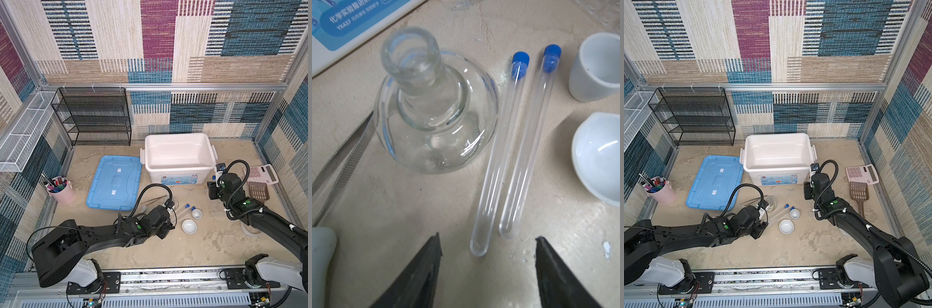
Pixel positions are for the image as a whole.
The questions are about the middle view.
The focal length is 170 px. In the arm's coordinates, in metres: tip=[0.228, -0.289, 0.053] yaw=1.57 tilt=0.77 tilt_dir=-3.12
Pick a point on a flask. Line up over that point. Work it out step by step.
Flask: at (434, 114)
Going straight down, the gripper lands at: (487, 236)
Error right in the picture ≈ -0.026 m
Error up in the picture ≈ 0.063 m
Picture right, in the arm's axes = (cos(yaw), sin(yaw)) = (cos(1.57), sin(1.57)) = (0.001, 1.000)
Picture up, in the arm's axes = (-sin(yaw), cos(yaw)) = (-1.000, 0.001)
Move = error right × picture right + error up × picture up = -0.026 × (0.001, 1.000) + 0.063 × (-1.000, 0.001) = (-0.063, -0.026) m
Target = tip + move = (0.228, -0.289) + (-0.063, -0.026) = (0.165, -0.315) m
Length of the move = √((-0.063)² + (-0.026)²) = 0.068 m
Lined up before the move (within 0.02 m)? 0.068 ≥ 0.02, so no
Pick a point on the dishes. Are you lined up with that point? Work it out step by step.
Dishes: at (618, 160)
Going straight down, the gripper lands at: (487, 236)
Error right in the picture ≈ 0.104 m
Error up in the picture ≈ 0.052 m
Picture right, in the arm's axes = (cos(yaw), sin(yaw)) = (cos(1.57), sin(1.57)) = (0.001, 1.000)
Picture up, in the arm's axes = (-sin(yaw), cos(yaw)) = (-1.000, 0.001)
Move = error right × picture right + error up × picture up = 0.104 × (0.001, 1.000) + 0.052 × (-1.000, 0.001) = (-0.052, 0.104) m
Target = tip + move = (0.228, -0.289) + (-0.052, 0.104) = (0.176, -0.185) m
Length of the move = √((-0.052)² + 0.104²) = 0.116 m
Lined up (within 0.02 m)? 0.116 ≥ 0.02, so no
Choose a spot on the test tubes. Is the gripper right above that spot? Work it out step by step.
Test tubes: at (500, 154)
Going straight down, the gripper lands at: (487, 236)
Error right in the picture ≈ 0.011 m
Error up in the picture ≈ 0.060 m
Picture right, in the arm's axes = (cos(yaw), sin(yaw)) = (cos(1.57), sin(1.57)) = (0.001, 1.000)
Picture up, in the arm's axes = (-sin(yaw), cos(yaw)) = (-1.000, 0.001)
Move = error right × picture right + error up × picture up = 0.011 × (0.001, 1.000) + 0.060 × (-1.000, 0.001) = (-0.060, 0.011) m
Target = tip + move = (0.228, -0.289) + (-0.060, 0.011) = (0.168, -0.278) m
Length of the move = √((-0.060)² + 0.011²) = 0.061 m
Lined up (within 0.02 m)? 0.061 ≥ 0.02, so no
